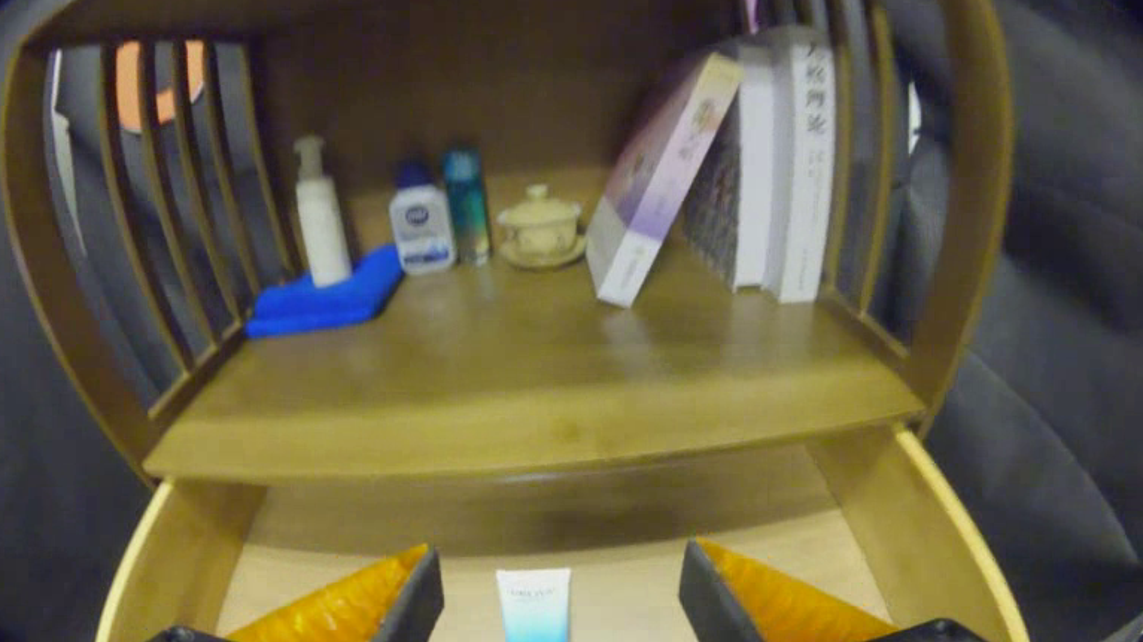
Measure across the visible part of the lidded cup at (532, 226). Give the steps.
Physical size ≈ 8.6 cm
Edge pixels: (495, 229), (580, 224)
Size in pixels = √((580 - 495)² + (229 - 224)²) = 85 px
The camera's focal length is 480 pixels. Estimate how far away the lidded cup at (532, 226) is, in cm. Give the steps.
Depth = focal length × physical size / size in pixels = 480 × 8.6 / 85 = 48.6 cm
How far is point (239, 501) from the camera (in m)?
0.318
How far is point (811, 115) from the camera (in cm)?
28.1
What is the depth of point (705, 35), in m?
0.400
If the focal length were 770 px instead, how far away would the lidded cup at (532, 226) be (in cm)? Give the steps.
Depth = focal length × physical size / size in pixels = 770 × 8.6 / 85 = 77.9 cm
